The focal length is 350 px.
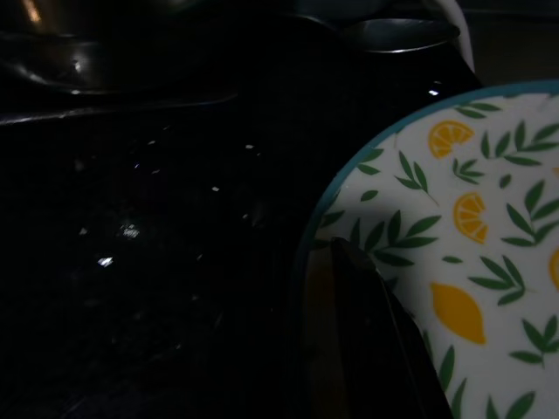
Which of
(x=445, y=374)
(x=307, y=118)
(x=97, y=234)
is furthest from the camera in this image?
(x=307, y=118)

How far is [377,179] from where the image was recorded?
0.128 metres

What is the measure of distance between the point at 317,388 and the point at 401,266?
0.155 ft

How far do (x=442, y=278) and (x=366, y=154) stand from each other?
5.1 cm

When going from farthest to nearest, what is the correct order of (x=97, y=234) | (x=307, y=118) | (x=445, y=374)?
(x=307, y=118) > (x=97, y=234) > (x=445, y=374)

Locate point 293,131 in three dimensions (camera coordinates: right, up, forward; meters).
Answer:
(0.005, 0.039, 0.168)

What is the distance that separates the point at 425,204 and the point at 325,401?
0.075 metres

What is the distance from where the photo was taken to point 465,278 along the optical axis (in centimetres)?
11.6

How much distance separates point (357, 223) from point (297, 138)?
63 mm

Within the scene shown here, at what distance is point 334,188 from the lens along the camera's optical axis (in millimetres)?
123

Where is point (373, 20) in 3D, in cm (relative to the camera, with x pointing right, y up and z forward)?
(5.8, 12.2, 21.9)

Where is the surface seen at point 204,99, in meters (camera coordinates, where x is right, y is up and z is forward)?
(-0.038, 0.056, 0.173)

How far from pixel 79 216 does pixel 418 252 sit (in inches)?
5.04

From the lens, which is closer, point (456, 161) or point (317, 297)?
point (317, 297)

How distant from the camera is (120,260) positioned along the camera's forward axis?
129 mm

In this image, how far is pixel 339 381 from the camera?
0.304ft

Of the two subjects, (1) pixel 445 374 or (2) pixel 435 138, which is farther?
(2) pixel 435 138

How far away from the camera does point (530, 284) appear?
0.116m

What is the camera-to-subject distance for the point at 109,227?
0.135m

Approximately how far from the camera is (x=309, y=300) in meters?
0.101

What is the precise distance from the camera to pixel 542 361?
106 mm

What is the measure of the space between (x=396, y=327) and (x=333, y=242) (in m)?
0.044
